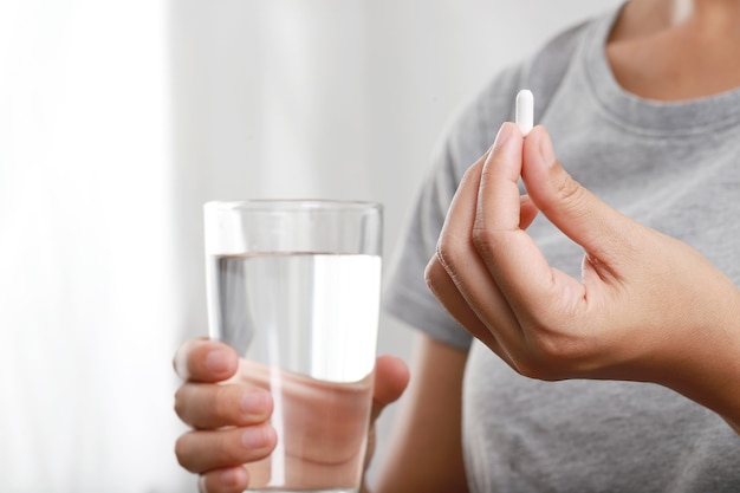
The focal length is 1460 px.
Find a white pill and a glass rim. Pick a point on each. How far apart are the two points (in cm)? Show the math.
White pill: pixel (525, 111), depth ≈ 50.0 cm
Glass rim: pixel (291, 203), depth ≈ 56.0 cm
Offset across the image ≈ 8.9 cm
Depth offset = 56.0 − 50.0 = 6.0 cm
Total distance = √(offset across the image² + depth offset²) = √(8.9² + 6.0²) = 10.7 cm
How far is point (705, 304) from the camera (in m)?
0.528
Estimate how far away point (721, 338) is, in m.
0.533
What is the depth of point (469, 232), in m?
0.509
